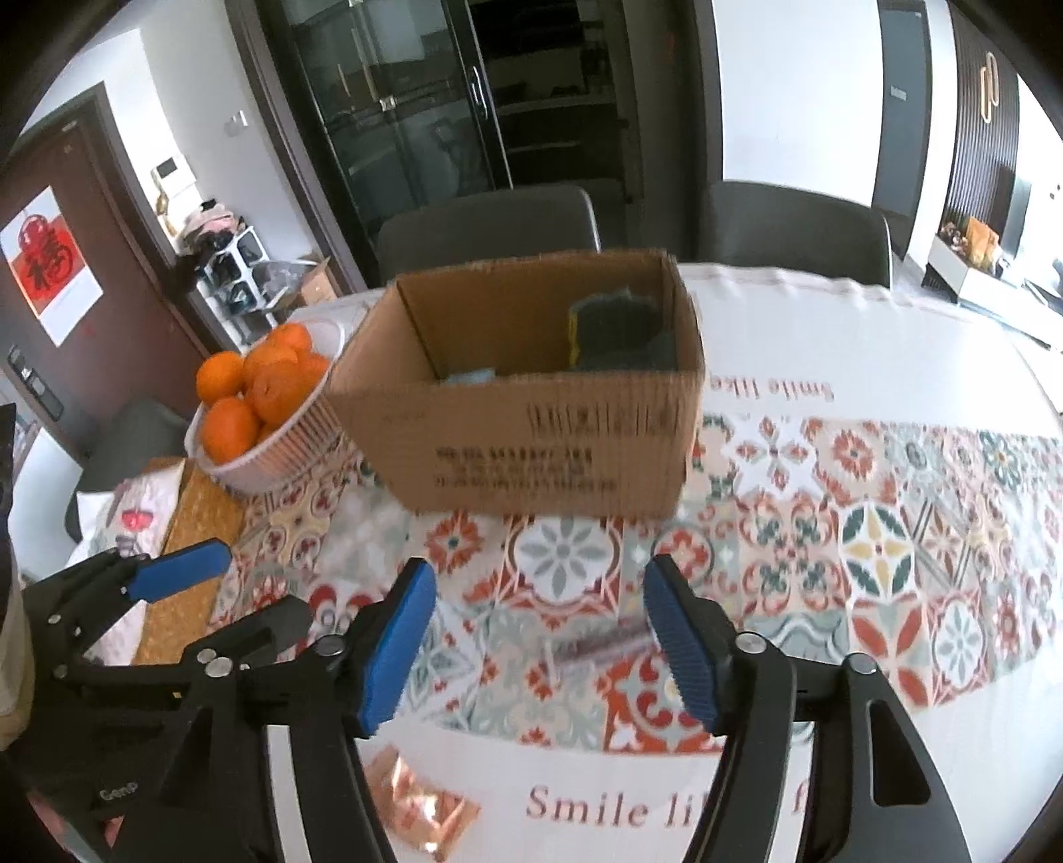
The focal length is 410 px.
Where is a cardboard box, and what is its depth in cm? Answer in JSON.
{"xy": [544, 439], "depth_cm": 24.0}
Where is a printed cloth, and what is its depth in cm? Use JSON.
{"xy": [828, 546], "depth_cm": 26.7}
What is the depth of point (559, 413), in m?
0.220
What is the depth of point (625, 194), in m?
1.353
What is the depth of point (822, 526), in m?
0.278
